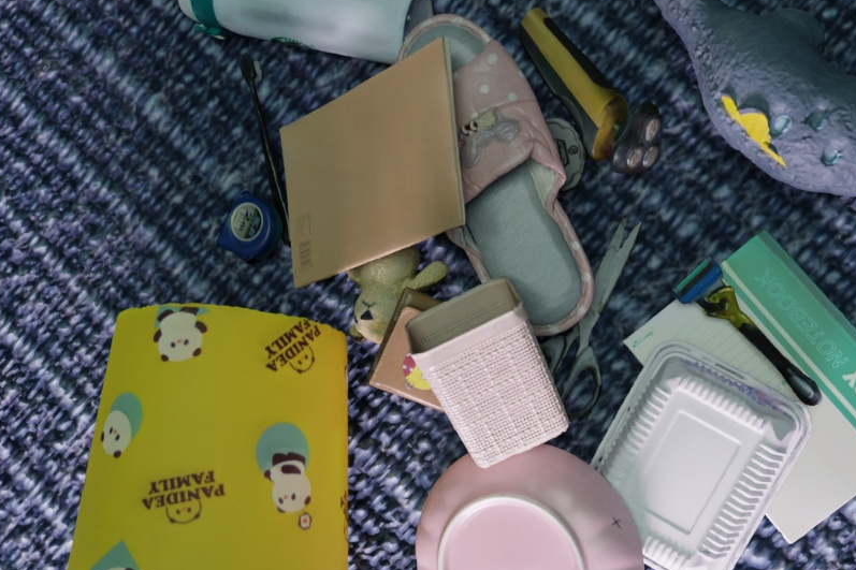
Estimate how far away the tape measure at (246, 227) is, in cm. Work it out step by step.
Edges: (267, 201), (238, 256)
Actual size across the view ≈ 5.6 cm
Size in pixels = sqrt((267 - 238)^2 + (256 - 201)^2) = 62 px
Focal length ≈ 990 px
Distance from the camera = focal length * actual size / size in pixels = 990 * 5.6 / 62 = 89.4 cm
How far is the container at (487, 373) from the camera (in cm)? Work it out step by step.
Edges: (451, 298), (523, 453)
Actual size across the view ≈ 13.1 cm
Size in pixels = sqrt((523 - 451)^2 + (453 - 298)^2) = 171 px
Distance from the camera = focal length * actual size / size in pixels = 990 * 13.1 / 171 = 75.8 cm
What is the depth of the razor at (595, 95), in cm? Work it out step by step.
Edges: (519, 35), (659, 154)
Actual size across the view ≈ 15.3 cm
Size in pixels = sqrt((659 - 519)^2 + (154 - 35)^2) = 184 px
Distance from the camera = focal length * actual size / size in pixels = 990 * 15.3 / 184 = 82.3 cm
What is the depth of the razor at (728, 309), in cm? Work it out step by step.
Edges: (681, 280), (822, 395)
Actual size across the view ≈ 14.4 cm
Size in pixels = sqrt((822 - 681)^2 + (395 - 280)^2) = 182 px
Distance from the camera = focal length * actual size / size in pixels = 990 * 14.4 / 182 = 78.3 cm
